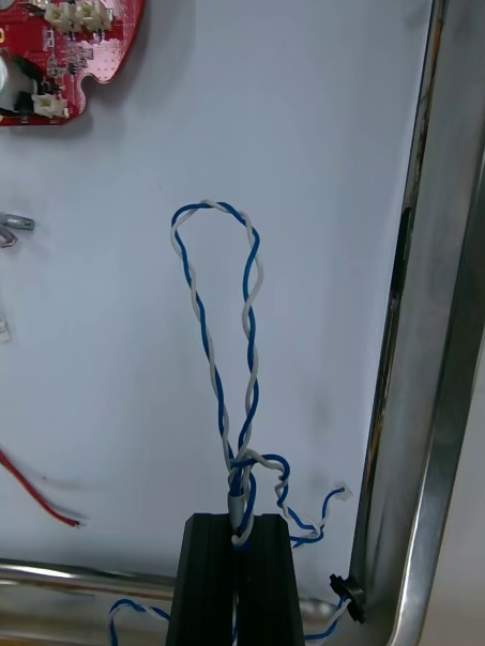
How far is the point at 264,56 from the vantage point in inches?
5.75

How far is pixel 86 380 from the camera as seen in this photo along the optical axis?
18.0 cm

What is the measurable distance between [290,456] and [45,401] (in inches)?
4.32

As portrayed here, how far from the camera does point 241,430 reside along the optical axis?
18.1 centimetres

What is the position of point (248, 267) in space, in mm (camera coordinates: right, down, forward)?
(2, -21, 163)

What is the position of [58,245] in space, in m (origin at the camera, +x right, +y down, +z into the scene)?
(-0.073, -0.031, 0.167)

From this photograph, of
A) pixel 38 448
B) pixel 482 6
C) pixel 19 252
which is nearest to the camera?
pixel 482 6

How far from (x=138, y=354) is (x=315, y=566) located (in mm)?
128

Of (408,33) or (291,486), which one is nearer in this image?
(408,33)

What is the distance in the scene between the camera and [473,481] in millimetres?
183

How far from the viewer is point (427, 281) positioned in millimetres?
147

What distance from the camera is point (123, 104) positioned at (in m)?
0.152

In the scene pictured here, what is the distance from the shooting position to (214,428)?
0.182 meters

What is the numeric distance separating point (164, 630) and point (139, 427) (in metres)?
0.090

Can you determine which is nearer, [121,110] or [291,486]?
[121,110]

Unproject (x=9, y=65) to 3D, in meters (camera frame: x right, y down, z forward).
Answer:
(-0.073, -0.081, 0.130)

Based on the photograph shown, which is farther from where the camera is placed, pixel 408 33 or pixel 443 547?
pixel 443 547

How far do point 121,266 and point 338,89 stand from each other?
103 millimetres

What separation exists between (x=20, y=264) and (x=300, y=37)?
0.135 metres

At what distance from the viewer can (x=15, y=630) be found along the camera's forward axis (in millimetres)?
182

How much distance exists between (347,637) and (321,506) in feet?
0.181

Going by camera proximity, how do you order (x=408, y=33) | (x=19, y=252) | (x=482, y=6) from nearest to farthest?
(x=482, y=6) → (x=408, y=33) → (x=19, y=252)

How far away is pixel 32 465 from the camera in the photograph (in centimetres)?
19.2
